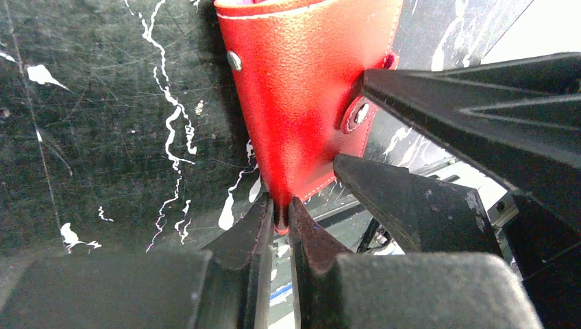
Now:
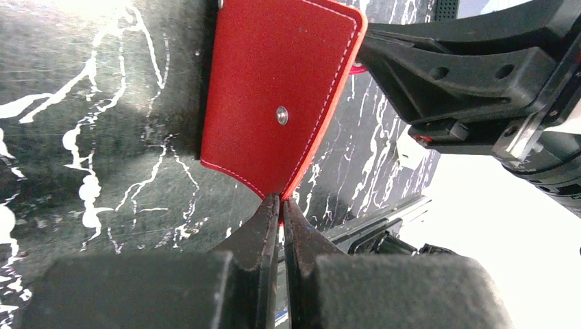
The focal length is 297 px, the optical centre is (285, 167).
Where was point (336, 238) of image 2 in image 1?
[350, 208]
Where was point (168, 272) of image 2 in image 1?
on the gripper
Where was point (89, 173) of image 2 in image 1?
out of view
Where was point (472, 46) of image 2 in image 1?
out of view
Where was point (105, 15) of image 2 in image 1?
out of view
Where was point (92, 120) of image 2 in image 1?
out of view
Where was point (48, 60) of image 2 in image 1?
out of view
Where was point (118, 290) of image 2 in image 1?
on the gripper
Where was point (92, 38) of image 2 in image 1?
out of view
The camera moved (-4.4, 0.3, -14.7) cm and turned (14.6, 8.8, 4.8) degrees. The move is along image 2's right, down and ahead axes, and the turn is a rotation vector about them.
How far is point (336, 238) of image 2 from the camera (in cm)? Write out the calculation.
In image 1: (350, 208)
Lens distortion: small
With the camera's turn undone = (350, 208) rotated by (-14.6, -8.8, -4.8) degrees = (313, 284)
Parallax in y = 284 − 238 = 46 px
Pixels from centre = 284 − 167 = 117 px
Depth = (focal length × move down − pixels from centre × move ahead) / parallax = (297 × 0.3 − 117 × (-14.7)) / 46 = (89.1 − (-1719.9)) / 46 = 1809 / 46 = 39.3 cm
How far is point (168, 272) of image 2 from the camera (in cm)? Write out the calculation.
In image 1: it moves with the camera, so can't triangulate
Depth ≈ 3.2 cm
